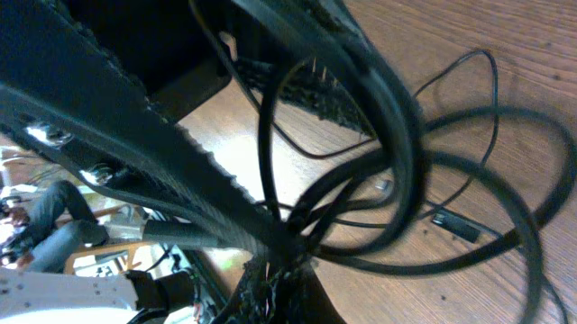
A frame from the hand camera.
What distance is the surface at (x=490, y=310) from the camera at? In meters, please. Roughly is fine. 0.27
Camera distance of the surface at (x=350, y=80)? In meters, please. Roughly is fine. 0.08
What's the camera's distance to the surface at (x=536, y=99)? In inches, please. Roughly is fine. 10
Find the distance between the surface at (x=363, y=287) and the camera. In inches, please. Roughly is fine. 14
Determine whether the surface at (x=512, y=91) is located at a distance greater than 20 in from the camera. No
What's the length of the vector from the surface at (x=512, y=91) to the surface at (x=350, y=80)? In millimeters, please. 268
